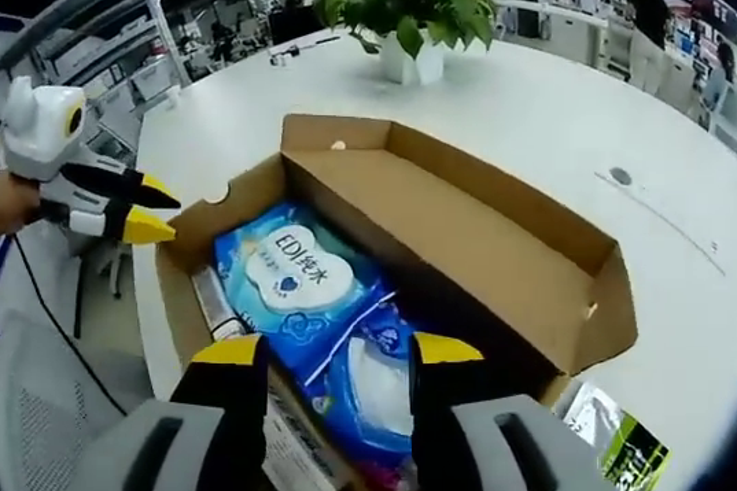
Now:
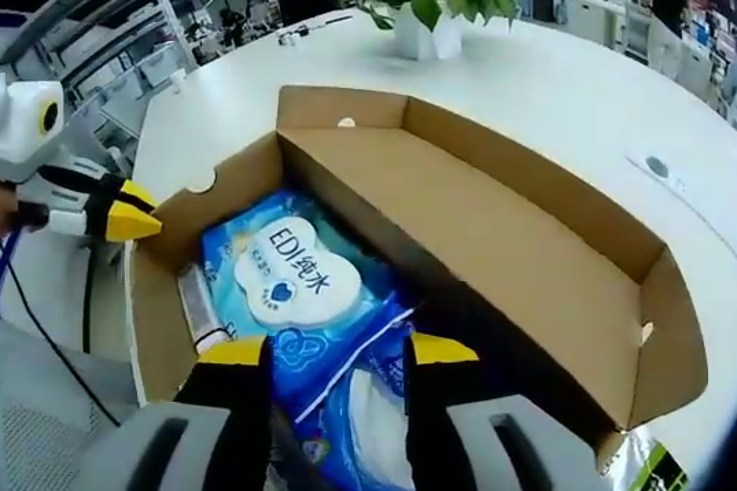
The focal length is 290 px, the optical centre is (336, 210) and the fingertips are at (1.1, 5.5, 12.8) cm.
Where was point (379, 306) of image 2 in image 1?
[367, 292]
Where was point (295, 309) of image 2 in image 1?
[301, 297]
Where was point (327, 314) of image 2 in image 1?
[327, 300]
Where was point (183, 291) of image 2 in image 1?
[198, 287]
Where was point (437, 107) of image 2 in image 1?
[417, 132]
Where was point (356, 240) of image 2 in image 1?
[348, 242]
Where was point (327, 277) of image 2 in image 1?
[325, 272]
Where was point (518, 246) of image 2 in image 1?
[478, 245]
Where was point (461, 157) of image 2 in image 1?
[437, 173]
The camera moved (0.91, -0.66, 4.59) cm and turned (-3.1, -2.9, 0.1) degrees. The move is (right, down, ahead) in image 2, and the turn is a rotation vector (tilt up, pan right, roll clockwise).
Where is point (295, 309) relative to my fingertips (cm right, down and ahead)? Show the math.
In image 1: (301, 297)
Lens distortion: small
With the camera's turn undone = (301, 297) rotated by (3.1, 2.9, -0.1) degrees = (316, 280)
Parallax in y = 280 − 309 = -29 px
Pixels from centre = 280 − 210 = 70 px
Depth = (focal length × move down − pixels from centre × move ahead) ÷ parallax = (290 × (-0.66) − 70 × 4.59) ÷ (-29) = (-191.4 − 321.3) ÷ (-29) = -512.7 ÷ (-29) = 17.7 cm
Right of the camera ≈ -2.6 cm
Down from the camera ≈ 6.3 cm
Offset = (right, down, depth) − fingertips = (-2.6, 6.3, 17.7) − (1.1, 5.5, 12.8) = (-3.7, 0.8, 4.9) cm
Would closing now pinch that exact spot? no
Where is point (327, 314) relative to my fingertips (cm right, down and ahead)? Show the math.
In image 1: (327, 300)
Lens distortion: small
With the camera's turn undone = (327, 300) rotated by (3.1, 2.9, -0.1) degrees = (342, 283)
Parallax in y = 283 − 314 = -31 px
Pixels from centre = 283 − 210 = 73 px
Depth = (focal length × move down − pixels from centre × move ahead) ÷ parallax = (290 × (-0.66) − 73 × 4.59) ÷ (-31) = (-191.4 − 335.07) ÷ (-31) = -526.47 ÷ (-31) = 17.0 cm
Right of the camera ≈ -0.6 cm
Down from the camera ≈ 6.4 cm
Offset = (right, down, depth) − fingertips = (-0.6, 6.4, 17.0) − (1.1, 5.5, 12.8) = (-1.7, 0.9, 4.2) cm
Would closing now pinch that exact spot? no
